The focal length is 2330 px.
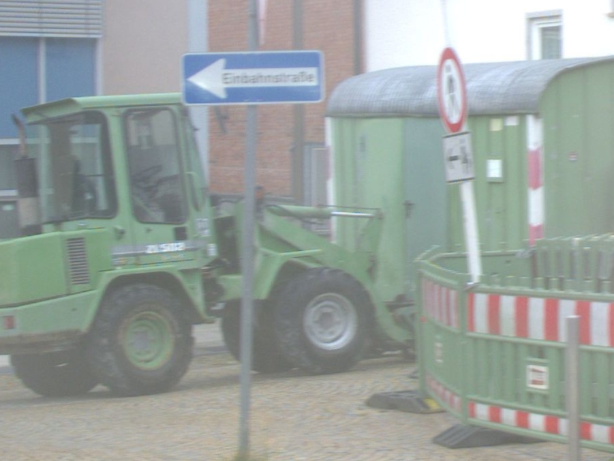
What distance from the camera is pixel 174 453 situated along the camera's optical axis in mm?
15704

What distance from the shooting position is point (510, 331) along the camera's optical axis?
14637mm

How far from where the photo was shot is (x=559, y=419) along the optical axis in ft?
46.1

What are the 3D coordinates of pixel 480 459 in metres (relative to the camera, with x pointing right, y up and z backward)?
(1.09, -1.43, -14.69)

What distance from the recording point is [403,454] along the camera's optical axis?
15.0 metres

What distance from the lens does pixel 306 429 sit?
54.4 ft

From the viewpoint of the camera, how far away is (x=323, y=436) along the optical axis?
52.8 ft

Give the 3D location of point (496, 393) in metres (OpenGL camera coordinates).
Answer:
(1.22, -1.04, -14.94)

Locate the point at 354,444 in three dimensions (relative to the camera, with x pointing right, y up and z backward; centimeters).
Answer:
(32, -142, -1564)

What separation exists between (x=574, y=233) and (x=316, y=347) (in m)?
2.51

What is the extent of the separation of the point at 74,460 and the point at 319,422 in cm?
229

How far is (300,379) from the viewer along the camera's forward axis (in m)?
21.5

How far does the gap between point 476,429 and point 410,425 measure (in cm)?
61

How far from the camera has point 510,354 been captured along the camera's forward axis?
47.9ft

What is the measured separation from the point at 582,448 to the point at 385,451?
2057 millimetres

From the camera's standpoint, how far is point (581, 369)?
13.7 meters

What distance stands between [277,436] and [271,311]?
4.84 meters
